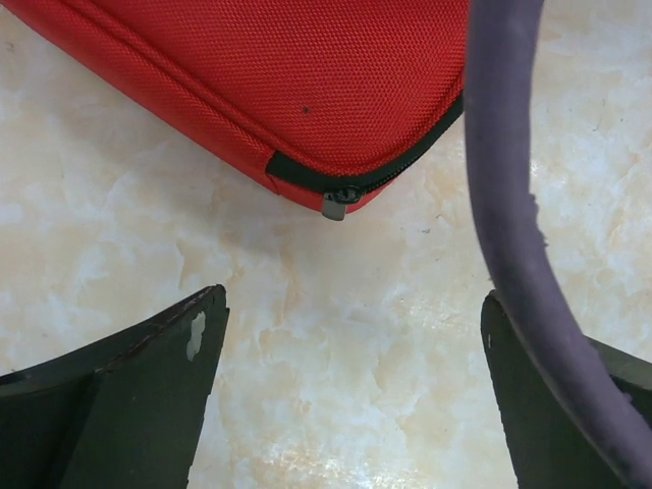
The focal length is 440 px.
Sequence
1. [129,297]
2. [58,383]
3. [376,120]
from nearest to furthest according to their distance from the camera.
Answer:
[58,383] → [376,120] → [129,297]

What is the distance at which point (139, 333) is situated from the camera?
10.4cm

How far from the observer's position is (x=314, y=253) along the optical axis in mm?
258

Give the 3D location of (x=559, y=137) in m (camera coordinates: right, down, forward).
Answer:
(0.144, -0.066, 0.262)

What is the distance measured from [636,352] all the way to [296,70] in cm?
25.9

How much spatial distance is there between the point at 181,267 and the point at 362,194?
13.5 cm

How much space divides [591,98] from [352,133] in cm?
18.9

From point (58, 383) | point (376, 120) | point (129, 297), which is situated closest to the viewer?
point (58, 383)

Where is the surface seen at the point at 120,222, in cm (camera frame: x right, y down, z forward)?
(-11.7, -1.3, 25.7)

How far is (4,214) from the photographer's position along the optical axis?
25.7 cm

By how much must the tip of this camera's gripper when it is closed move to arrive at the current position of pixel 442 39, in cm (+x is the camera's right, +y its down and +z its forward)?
(3.7, -9.9, 1.8)

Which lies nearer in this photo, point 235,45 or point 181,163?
point 235,45

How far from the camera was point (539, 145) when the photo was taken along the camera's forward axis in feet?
0.859

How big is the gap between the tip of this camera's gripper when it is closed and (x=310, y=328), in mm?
113

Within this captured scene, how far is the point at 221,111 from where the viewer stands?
17.1 centimetres

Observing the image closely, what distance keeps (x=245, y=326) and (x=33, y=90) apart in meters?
0.182

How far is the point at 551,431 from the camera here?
93 millimetres

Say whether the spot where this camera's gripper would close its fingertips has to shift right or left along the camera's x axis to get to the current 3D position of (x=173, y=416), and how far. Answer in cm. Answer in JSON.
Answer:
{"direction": "left", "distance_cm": 4.5}

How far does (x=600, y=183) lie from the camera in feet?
0.859

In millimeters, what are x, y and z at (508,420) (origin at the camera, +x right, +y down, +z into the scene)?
(51, 49, 118)

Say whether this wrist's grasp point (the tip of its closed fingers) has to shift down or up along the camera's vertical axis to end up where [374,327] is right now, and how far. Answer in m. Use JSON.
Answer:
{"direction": "down", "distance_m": 0.029}

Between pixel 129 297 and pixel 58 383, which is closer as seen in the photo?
pixel 58 383

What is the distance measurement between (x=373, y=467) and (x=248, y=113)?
207 millimetres

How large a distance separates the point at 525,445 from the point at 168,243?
0.211 metres

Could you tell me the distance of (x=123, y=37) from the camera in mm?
170

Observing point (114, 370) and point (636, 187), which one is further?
point (636, 187)

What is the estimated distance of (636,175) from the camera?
26.2cm
